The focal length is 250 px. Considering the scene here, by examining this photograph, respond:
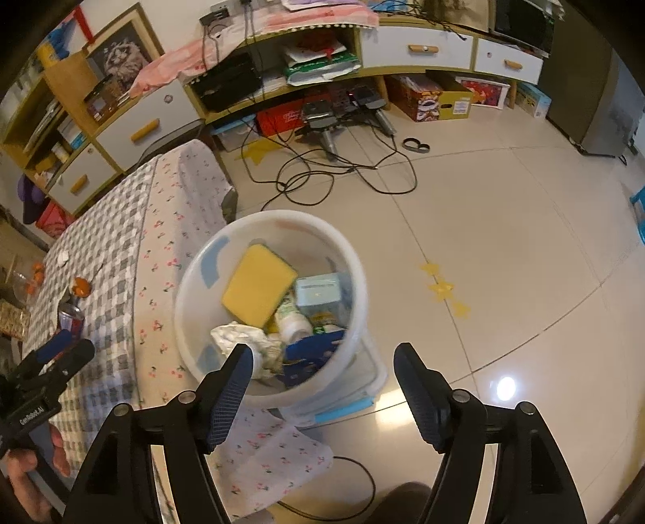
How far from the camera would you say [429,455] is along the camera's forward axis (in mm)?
367

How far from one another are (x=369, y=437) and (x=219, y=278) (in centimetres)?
38.8

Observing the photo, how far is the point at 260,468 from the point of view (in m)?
0.211

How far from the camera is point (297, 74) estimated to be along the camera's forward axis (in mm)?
545

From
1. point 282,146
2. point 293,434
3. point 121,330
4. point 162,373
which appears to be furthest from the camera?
point 282,146

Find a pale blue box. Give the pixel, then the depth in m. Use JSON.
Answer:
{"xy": [318, 290], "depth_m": 0.265}

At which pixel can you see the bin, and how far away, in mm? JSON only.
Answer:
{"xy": [358, 282], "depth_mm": 197}

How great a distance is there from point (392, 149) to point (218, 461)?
84.1 centimetres

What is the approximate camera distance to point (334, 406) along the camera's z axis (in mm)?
329

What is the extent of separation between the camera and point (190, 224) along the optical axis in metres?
0.297

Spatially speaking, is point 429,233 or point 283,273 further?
point 429,233

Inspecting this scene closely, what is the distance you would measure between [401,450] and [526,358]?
0.338 metres

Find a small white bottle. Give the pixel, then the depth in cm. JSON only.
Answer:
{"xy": [294, 326], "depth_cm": 26.8}

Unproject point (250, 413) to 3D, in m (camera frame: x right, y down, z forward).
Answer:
(-0.104, 0.183, 0.306)

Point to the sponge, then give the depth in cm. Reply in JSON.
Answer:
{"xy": [258, 290], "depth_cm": 26.4}

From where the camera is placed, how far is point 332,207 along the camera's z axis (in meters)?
0.621

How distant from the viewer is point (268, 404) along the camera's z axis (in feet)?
0.568

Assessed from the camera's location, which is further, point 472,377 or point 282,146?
point 282,146

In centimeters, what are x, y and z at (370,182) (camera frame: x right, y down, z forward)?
(12.7, -27.9, 63.7)

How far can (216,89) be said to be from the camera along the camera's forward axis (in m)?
0.541

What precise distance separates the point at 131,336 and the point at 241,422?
0.577ft
